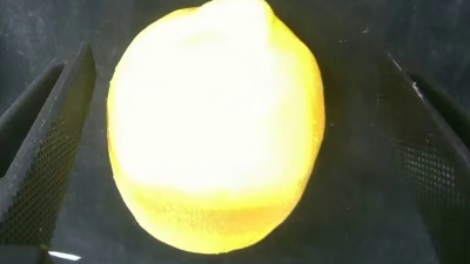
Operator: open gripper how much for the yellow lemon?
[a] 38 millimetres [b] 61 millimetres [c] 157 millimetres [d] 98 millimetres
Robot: [b]
